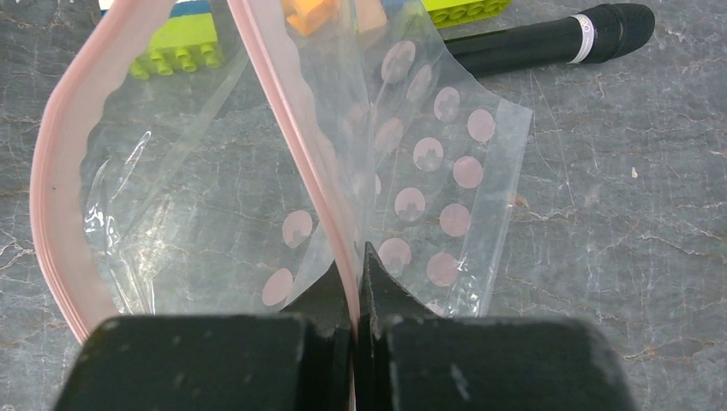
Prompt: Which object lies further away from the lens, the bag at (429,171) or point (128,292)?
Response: The bag at (429,171).

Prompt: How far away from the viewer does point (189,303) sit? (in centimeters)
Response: 24.9 centimetres.

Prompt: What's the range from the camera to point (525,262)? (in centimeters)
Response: 30.2 centimetres.

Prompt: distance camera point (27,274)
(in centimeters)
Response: 23.2 centimetres.

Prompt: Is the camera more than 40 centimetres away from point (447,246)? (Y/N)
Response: N.

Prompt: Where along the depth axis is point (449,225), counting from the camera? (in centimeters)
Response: 28.8 centimetres.

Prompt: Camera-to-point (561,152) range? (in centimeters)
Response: 31.7 centimetres.

